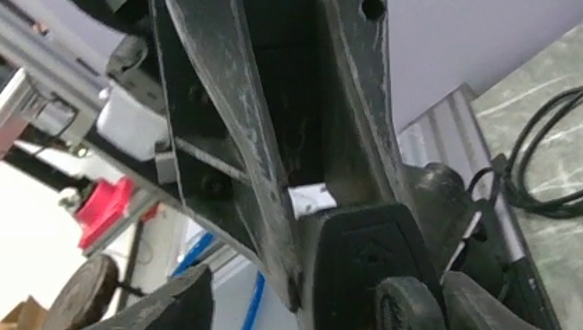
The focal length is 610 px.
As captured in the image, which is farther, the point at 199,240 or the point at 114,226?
the point at 114,226

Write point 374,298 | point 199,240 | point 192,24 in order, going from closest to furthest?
point 374,298 < point 192,24 < point 199,240

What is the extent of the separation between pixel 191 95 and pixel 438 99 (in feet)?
1.854

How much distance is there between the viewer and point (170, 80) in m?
0.194

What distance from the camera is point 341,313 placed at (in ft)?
0.403

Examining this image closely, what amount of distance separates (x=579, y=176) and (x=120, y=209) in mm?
1061

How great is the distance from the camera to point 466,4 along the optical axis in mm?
642

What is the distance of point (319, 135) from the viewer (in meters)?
0.209

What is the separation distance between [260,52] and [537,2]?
0.531 metres

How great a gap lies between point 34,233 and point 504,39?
3.017 m

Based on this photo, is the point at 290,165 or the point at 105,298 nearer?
the point at 290,165

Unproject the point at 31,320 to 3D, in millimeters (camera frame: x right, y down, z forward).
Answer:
(-1085, 657, 2595)

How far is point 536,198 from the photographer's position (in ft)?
1.679

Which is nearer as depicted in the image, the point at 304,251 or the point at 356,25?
the point at 304,251

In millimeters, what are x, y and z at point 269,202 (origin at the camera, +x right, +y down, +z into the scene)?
(-5, 9, 149)

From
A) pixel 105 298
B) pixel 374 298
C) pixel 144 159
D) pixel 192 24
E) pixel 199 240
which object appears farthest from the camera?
pixel 105 298

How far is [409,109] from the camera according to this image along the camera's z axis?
0.729 m

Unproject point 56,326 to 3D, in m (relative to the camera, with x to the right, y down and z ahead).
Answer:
(-0.672, 0.466, 1.772)

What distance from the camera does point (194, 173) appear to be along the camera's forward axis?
199 mm

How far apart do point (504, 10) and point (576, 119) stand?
16.6 cm

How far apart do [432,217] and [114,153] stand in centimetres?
28.9

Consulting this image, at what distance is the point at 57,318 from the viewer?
1.807 metres

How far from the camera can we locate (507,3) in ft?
2.090
